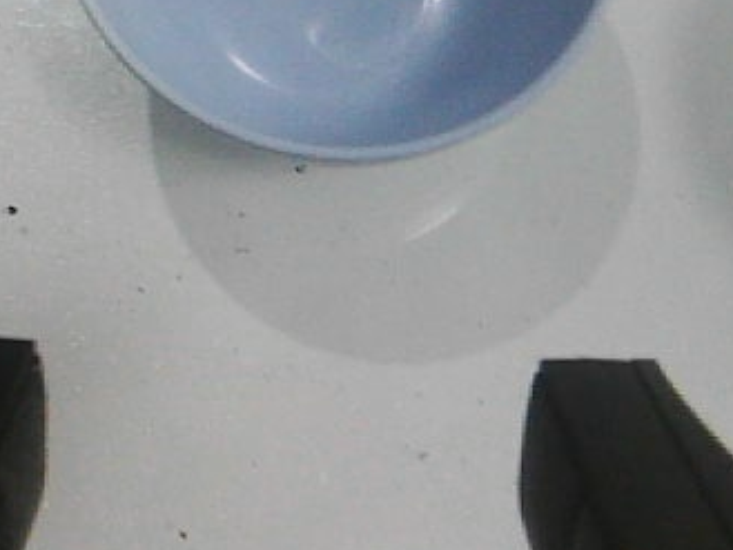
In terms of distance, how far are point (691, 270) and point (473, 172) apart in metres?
0.063

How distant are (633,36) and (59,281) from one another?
17.4 cm

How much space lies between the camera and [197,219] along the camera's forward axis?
0.292 metres

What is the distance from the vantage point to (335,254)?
29.3 cm

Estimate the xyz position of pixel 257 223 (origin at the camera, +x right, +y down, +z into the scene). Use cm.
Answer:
(-2.9, -1.4, 29.3)

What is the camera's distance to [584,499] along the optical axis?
94 mm

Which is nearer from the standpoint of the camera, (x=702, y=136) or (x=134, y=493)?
(x=134, y=493)

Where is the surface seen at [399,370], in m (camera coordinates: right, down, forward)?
(0.009, 0.025, 0.288)

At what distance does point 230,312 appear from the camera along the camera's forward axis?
288 millimetres

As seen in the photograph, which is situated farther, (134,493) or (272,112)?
(272,112)

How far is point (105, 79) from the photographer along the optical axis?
297mm

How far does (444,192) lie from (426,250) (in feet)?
0.056

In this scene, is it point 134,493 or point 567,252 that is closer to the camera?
point 134,493

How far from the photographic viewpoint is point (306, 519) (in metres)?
0.279

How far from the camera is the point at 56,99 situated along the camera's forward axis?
0.968 feet

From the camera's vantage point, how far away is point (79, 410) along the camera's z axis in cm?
27.9

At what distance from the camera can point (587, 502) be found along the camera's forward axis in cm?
9.4

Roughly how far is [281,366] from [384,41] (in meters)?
0.096

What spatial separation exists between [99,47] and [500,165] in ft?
0.383

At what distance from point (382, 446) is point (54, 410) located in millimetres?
84

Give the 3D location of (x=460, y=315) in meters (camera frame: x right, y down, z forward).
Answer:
(0.025, 0.010, 0.292)
